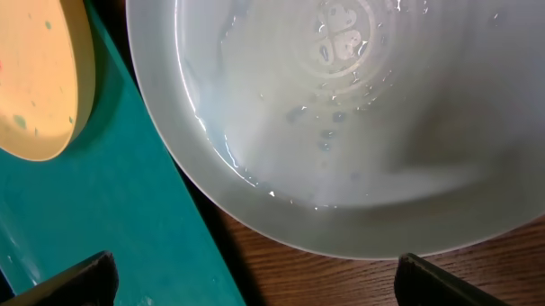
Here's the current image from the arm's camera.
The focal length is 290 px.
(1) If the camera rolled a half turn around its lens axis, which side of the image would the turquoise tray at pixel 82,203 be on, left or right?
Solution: right
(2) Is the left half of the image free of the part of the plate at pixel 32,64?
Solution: no
